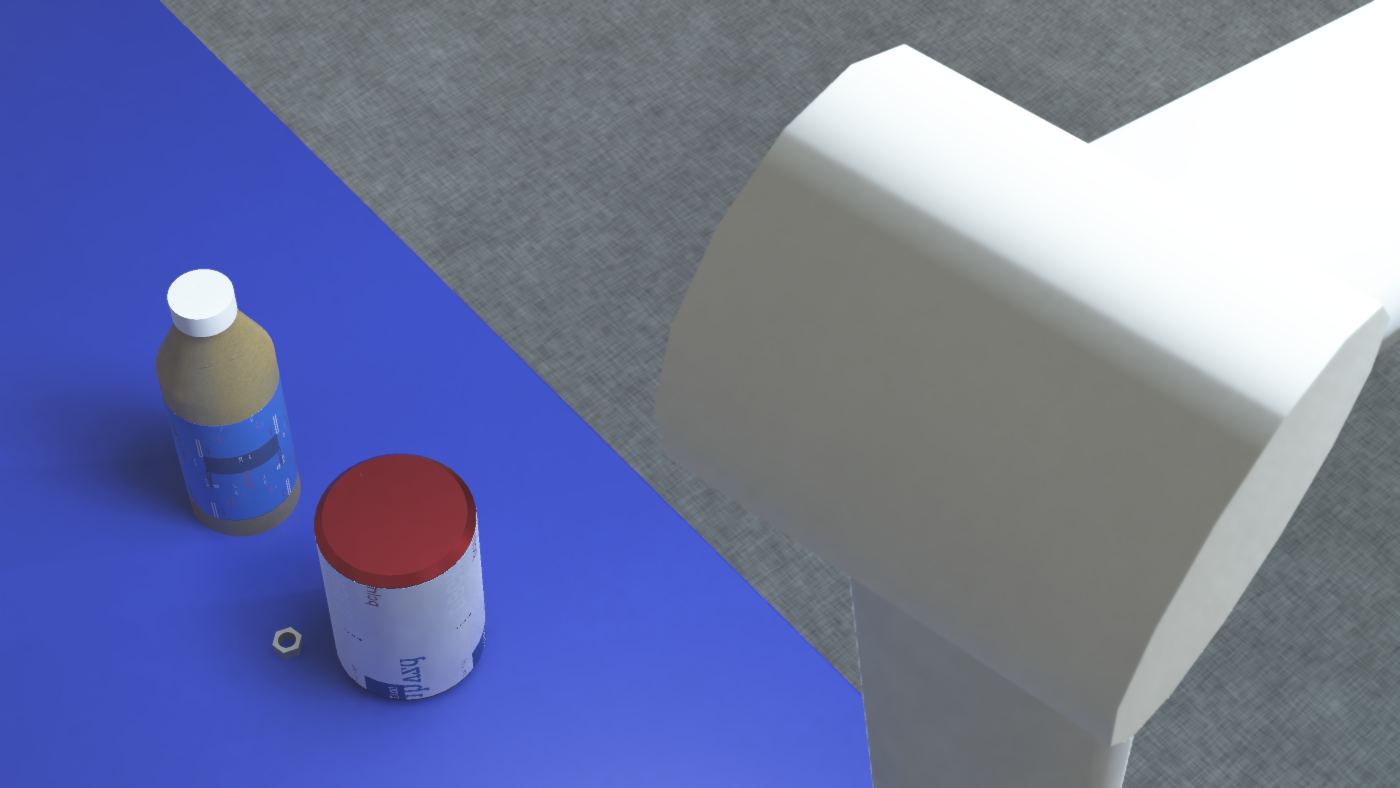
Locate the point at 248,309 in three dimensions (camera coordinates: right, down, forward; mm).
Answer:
(-249, -47, 1209)

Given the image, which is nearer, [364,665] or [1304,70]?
[1304,70]

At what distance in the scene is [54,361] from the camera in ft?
3.88

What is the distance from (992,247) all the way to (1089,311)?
0.02 meters

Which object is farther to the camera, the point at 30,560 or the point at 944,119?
the point at 30,560

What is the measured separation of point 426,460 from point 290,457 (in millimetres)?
118

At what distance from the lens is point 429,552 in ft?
3.24

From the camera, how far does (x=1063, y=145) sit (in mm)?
404

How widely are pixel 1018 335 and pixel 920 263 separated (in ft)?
0.07

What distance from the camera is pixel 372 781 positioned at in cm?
103.8

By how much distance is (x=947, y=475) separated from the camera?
1.242 ft

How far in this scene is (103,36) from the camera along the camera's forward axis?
133.3 cm

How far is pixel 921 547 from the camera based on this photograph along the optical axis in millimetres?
389

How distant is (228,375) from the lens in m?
1.02

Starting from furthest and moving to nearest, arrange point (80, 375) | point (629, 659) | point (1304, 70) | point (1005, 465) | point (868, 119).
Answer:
point (80, 375) → point (629, 659) → point (1304, 70) → point (868, 119) → point (1005, 465)

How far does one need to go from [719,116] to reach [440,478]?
1.59 metres

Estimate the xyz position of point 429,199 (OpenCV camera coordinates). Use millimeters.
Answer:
(-304, -219, 2463)
